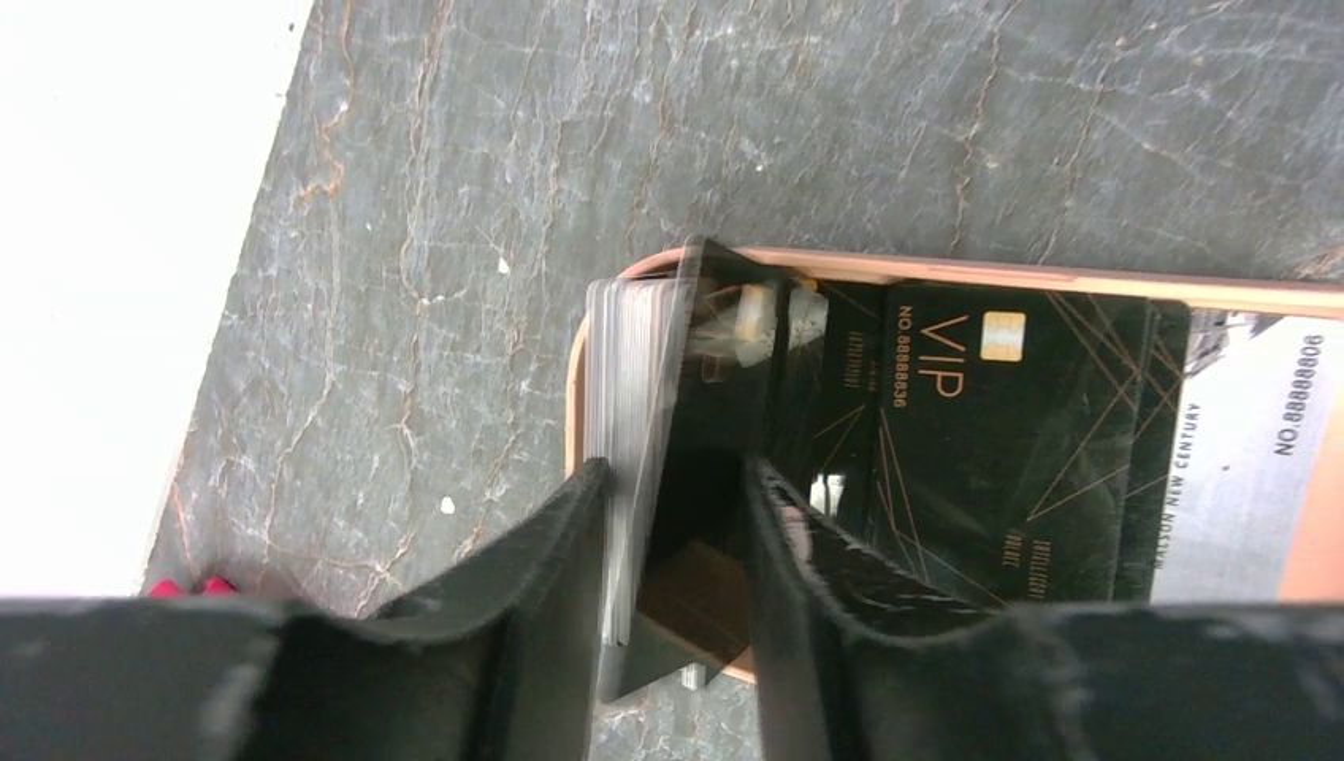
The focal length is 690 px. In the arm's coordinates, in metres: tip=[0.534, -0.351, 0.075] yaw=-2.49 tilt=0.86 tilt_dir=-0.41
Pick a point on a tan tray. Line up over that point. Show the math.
Tan tray: pixel (1313, 577)
Going straight down, the gripper lands at: (769, 420)
Error right in the picture: about 0.121 m
Error up in the picture: about -0.021 m
Picture right, in the arm's axes = (cos(yaw), sin(yaw)) = (cos(-2.49), sin(-2.49)) = (-0.795, -0.606)
Picture up, in the arm's axes = (-sin(yaw), cos(yaw)) = (0.606, -0.795)
Move = error right * picture right + error up * picture up = 0.121 * (-0.795, -0.606) + (-0.021) * (0.606, -0.795) = (-0.109, -0.057) m
Target = tip + move = (0.534, -0.351) + (-0.109, -0.057) = (0.425, -0.408) m
Distance to move = sqrt((-0.109)^2 + (-0.057)^2) = 0.123 m
Lined up already (within 0.02 m)? 0.123 >= 0.02, so no
